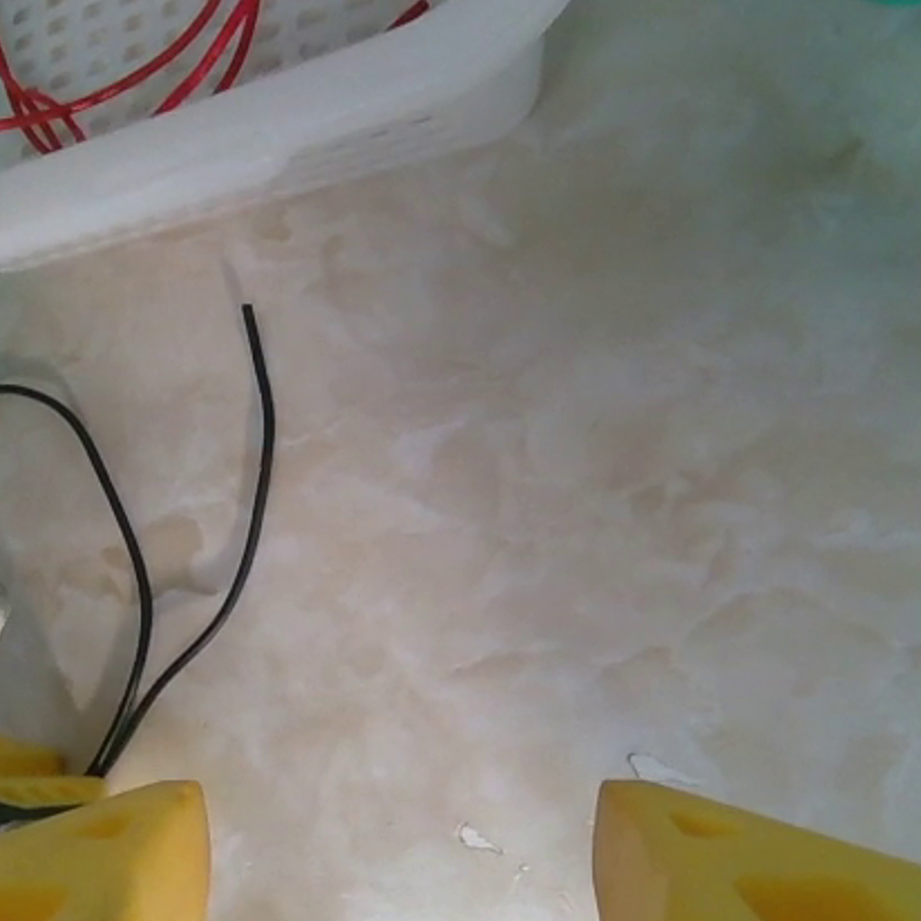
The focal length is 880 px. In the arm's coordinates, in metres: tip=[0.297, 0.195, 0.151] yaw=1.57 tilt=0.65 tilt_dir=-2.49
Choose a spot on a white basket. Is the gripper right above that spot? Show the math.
White basket: pixel (354, 103)
Spot straight below the gripper: (632, 660)
Offset right in the image ≈ -0.024 m
Offset up in the image ≈ 0.100 m
Image right, in the arm's axes = (cos(yaw), sin(yaw)) = (cos(1.57), sin(1.57)) = (0.001, 1.000)
Image up, in the arm's axes = (-sin(yaw), cos(yaw)) = (-1.000, 0.001)
Move = offset right × image right + offset up × image up = -0.024 × (0.001, 1.000) + 0.100 × (-1.000, 0.001) = (-0.100, -0.024) m
New position = tip + move = (0.297, 0.195) + (-0.100, -0.024) = (0.197, 0.171) m
Distance to move = √((-0.100)² + (-0.024)²) = 0.103 m
Lined up (within 0.02 m)? 0.103 ≥ 0.02, so no
